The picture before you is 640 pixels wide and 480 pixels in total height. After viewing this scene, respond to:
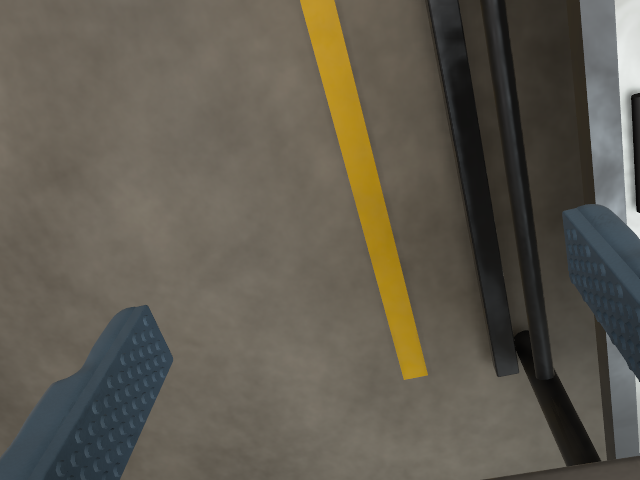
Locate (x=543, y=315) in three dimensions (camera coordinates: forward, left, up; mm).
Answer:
(1299, -507, -171)

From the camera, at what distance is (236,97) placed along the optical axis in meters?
1.30

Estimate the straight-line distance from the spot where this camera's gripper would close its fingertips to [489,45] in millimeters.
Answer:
1023

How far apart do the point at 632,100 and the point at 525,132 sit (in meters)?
0.86

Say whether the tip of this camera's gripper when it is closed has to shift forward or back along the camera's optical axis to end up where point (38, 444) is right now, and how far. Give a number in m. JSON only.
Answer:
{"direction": "back", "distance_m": 0.040}

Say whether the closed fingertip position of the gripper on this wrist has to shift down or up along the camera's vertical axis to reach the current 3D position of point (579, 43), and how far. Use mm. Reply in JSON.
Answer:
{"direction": "up", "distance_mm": 170}

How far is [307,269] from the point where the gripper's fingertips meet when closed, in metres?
1.34

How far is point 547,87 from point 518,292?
20.88 inches

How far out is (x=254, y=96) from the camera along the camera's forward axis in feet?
4.27

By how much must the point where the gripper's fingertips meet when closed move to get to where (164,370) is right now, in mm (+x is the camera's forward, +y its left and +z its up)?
(4, 51, -22)

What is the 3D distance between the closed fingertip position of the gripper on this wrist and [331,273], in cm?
134.7

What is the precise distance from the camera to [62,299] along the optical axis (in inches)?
61.73

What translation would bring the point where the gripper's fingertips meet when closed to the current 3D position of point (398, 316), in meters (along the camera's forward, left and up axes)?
(1.390, -0.203, -0.193)

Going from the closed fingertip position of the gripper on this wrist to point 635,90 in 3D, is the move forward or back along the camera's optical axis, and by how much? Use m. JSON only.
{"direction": "forward", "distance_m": 0.336}

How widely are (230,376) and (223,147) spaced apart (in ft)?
2.26

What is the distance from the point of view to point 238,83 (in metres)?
1.29

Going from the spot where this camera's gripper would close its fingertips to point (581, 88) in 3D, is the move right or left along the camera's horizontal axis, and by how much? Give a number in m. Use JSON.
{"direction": "right", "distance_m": 0.208}

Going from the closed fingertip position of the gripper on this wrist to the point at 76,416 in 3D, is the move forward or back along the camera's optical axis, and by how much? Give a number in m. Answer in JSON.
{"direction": "back", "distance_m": 0.034}

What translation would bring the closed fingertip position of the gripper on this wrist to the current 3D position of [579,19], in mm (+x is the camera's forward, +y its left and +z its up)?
(289, -192, 184)

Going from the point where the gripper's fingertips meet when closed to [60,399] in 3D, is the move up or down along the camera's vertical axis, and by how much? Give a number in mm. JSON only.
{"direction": "down", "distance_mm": 21}
